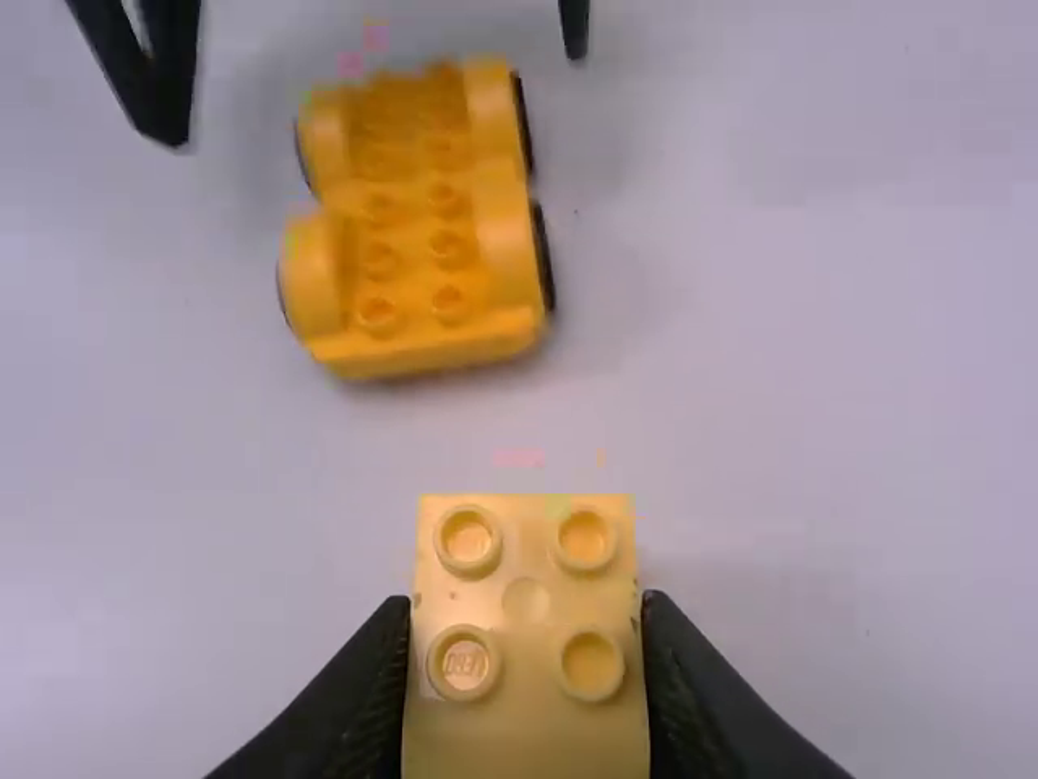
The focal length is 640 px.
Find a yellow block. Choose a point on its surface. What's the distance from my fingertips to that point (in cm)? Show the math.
Where the fingertips would meet: pixel (525, 630), depth ~ 9.5 cm
Yellow block: pixel (524, 682), depth ~ 8.3 cm
Forward = object depth - fingertip depth = 8.3 - 9.5 = -1.2 cm
Right of the fingertips ~ 0.0 cm
Down from the fingertips ~ 0.3 cm
Straight-line distance = sqrt(forward**2 + right**2 + down**2) = sqrt((-1.2)**2 + 0.0**2 + 0.3**2) = 1.2 cm
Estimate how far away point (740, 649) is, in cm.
11.6
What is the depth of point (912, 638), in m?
0.113
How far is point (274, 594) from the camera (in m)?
0.133
